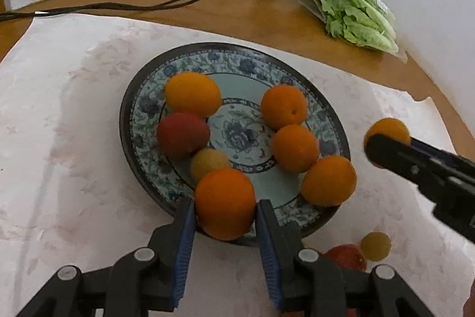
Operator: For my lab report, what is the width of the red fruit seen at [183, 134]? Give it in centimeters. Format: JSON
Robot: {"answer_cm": 3}
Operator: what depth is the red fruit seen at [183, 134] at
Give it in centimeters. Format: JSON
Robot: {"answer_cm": 15}
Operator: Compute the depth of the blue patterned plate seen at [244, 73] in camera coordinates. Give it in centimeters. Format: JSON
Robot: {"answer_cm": 23}
